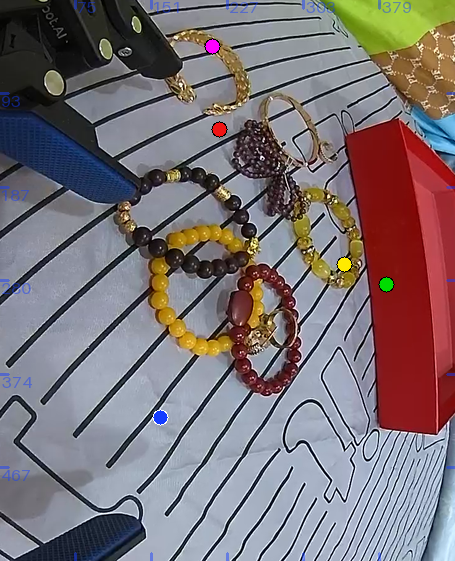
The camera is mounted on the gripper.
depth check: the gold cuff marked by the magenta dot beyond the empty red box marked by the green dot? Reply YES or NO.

NO

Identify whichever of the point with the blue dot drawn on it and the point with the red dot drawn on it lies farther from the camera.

the point with the red dot drawn on it

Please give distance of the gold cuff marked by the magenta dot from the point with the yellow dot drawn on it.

17.0 cm

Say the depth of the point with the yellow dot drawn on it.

26.1 cm

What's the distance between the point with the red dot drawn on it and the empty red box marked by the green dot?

16.1 cm

